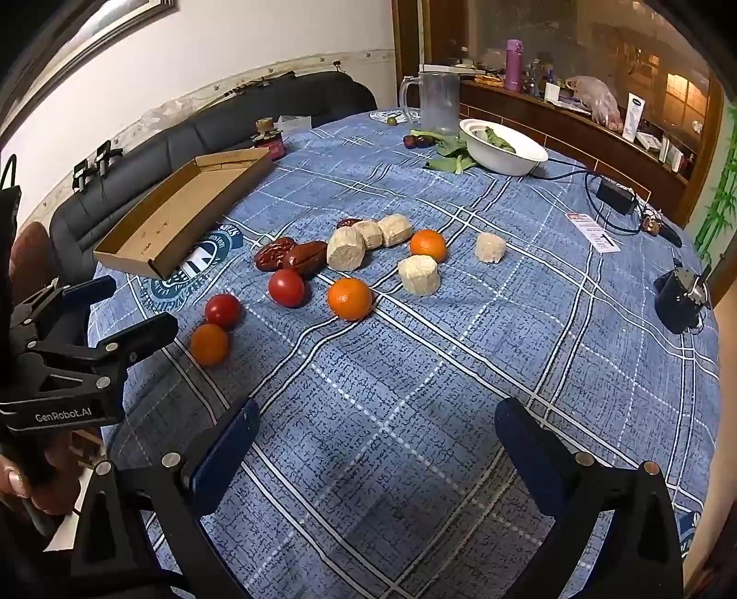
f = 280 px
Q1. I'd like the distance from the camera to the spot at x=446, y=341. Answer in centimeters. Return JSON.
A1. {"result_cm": 20.6}

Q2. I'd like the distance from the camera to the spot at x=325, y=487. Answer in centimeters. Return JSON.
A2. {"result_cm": 14.4}

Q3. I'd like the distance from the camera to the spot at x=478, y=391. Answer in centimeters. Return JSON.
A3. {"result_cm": 18.0}

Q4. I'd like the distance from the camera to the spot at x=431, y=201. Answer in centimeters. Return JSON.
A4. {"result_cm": 30.5}

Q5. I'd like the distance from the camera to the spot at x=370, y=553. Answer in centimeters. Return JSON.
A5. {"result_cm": 11.9}

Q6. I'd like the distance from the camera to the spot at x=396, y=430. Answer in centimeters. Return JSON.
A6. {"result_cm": 16.7}

